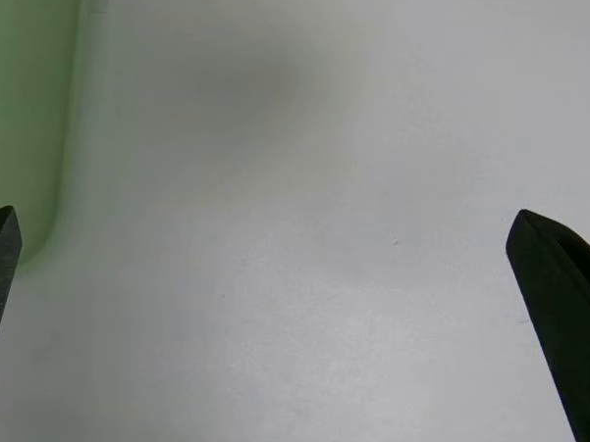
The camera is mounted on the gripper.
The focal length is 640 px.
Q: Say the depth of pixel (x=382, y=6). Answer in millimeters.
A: 253
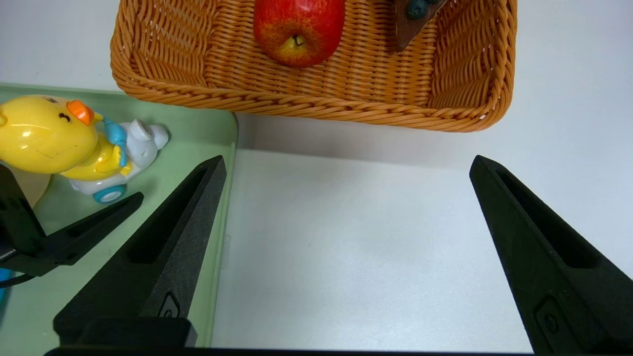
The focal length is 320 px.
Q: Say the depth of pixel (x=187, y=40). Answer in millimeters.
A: 298
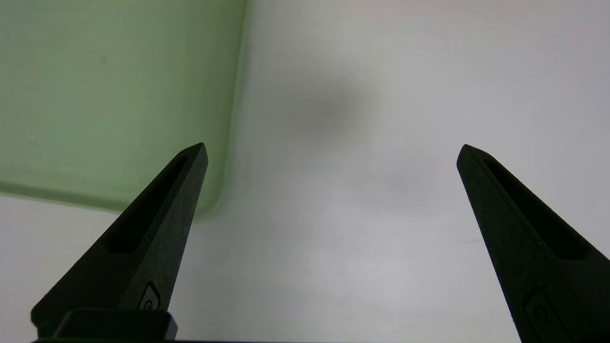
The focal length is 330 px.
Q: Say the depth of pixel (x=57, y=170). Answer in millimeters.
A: 257
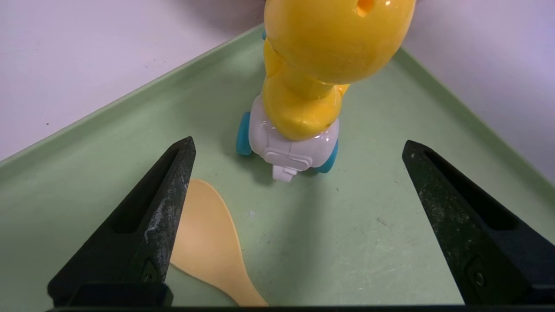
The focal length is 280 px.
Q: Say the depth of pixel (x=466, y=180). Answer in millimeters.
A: 91
